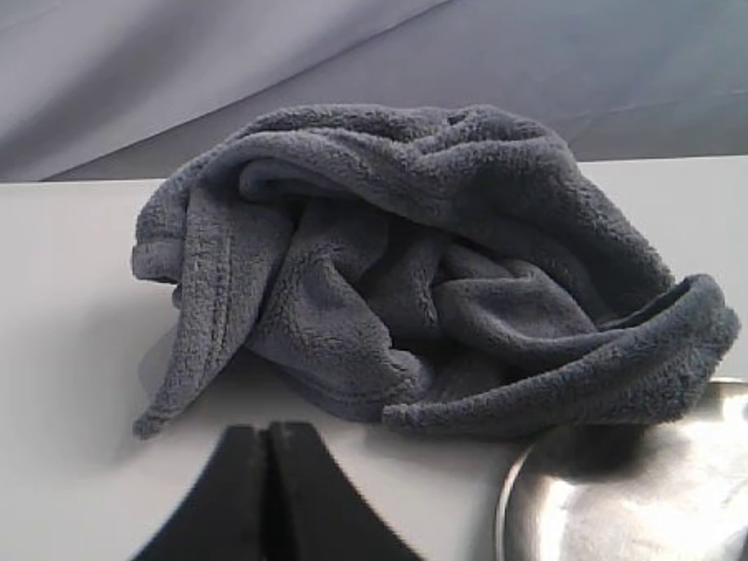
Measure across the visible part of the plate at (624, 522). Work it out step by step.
Physical size ≈ 9.6 cm
Edge pixels: (498, 556), (742, 556)
Apparent size = 742 − 498 = 244 px
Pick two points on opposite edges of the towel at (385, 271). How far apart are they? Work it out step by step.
Physical size ≈ 28.9 cm
Edge pixels: (133, 271), (667, 271)
Apparent size = 667 − 133 = 534 px
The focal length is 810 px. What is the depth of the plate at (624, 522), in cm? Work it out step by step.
Depth = focal length × physical size / apparent size = 810 × 9.6 / 244 = 31.9 cm
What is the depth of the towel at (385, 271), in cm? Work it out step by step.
Depth = focal length × physical size / apparent size = 810 × 28.9 / 534 = 43.8 cm
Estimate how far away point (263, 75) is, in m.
1.087
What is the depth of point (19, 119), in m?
1.101
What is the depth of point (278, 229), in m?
0.443
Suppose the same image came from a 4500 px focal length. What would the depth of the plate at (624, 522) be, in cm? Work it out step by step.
Depth = focal length × physical size / apparent size = 4500 × 9.6 / 244 = 177.0 cm
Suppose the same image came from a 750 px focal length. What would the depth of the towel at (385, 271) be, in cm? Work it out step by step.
Depth = focal length × physical size / apparent size = 750 × 28.9 / 534 = 40.6 cm
